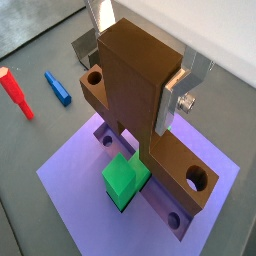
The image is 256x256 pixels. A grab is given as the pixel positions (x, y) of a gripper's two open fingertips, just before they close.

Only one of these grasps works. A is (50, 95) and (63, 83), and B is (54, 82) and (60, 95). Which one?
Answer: A

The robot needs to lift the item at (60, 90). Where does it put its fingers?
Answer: [[50, 94], [64, 83]]

